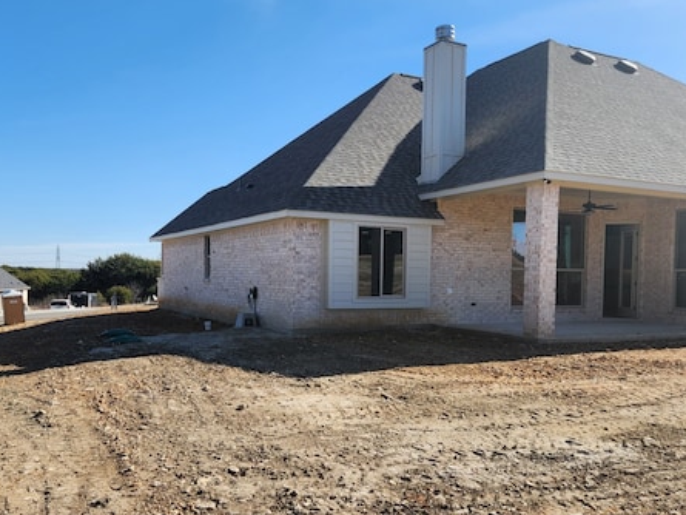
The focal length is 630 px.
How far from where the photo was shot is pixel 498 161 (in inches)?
547

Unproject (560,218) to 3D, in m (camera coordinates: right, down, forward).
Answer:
(6.02, -1.08, 17.33)

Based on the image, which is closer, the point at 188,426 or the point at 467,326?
the point at 188,426

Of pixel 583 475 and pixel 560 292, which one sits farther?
pixel 560 292

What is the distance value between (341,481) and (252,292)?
11115mm

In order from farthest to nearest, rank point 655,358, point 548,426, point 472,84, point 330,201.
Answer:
point 472,84 → point 330,201 → point 655,358 → point 548,426

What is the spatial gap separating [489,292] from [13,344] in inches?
440

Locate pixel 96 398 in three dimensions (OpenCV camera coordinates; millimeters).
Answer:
(-3099, 1778, 7894)

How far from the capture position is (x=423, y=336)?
13678 millimetres

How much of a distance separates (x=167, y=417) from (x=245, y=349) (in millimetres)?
4727

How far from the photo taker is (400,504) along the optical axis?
4370 millimetres

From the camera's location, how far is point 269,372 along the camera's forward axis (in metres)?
9.53

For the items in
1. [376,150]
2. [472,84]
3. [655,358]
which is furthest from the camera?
[472,84]

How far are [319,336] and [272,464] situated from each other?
8.12m

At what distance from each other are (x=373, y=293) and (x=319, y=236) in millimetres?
1846

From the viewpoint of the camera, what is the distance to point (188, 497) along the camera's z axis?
4.55m

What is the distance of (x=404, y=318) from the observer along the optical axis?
49.0 ft

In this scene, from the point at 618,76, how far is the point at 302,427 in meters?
16.0

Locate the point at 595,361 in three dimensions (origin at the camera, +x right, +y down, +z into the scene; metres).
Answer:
(4.43, 1.82, 10.79)

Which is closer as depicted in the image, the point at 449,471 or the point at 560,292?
the point at 449,471

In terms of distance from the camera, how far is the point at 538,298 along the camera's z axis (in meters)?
12.7

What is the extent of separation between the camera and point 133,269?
60.1 m

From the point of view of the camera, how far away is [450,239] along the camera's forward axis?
608 inches
